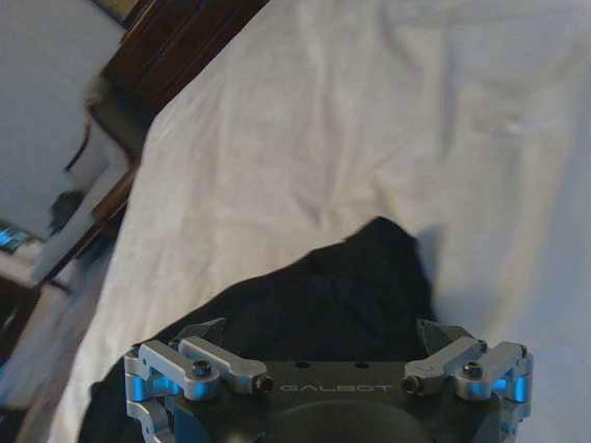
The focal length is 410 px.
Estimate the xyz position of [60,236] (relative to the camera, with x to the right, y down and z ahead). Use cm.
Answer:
(-201.3, 13.0, 348.7)

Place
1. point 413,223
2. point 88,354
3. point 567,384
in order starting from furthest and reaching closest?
1. point 88,354
2. point 413,223
3. point 567,384

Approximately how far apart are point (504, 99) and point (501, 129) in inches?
1.66

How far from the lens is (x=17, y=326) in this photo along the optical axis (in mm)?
4443

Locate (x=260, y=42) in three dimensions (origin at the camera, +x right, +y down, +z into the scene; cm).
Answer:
(-9.6, -49.3, 113.2)

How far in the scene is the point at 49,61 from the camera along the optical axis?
3256 mm

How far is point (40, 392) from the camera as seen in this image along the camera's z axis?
9.878 feet

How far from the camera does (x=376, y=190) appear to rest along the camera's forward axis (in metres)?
0.467

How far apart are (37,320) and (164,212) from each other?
4313 millimetres

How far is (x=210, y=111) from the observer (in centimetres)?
111.0

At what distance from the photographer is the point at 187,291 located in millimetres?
637

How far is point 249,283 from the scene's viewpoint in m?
0.497

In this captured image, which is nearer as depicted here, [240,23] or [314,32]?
[314,32]

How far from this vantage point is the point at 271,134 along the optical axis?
28.94 inches

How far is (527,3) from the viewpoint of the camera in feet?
1.517

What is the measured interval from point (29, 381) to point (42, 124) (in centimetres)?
219.2

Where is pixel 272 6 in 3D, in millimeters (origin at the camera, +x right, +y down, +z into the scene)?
(-74, -708, 1350)

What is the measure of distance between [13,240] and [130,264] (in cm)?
496.8

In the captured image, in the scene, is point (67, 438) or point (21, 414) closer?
point (67, 438)

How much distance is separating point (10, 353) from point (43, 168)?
2.081m

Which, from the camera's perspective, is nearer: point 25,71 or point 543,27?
point 543,27

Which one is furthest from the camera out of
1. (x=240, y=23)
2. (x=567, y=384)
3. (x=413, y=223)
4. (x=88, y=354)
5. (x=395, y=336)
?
(x=240, y=23)

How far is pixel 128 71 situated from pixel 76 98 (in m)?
0.838
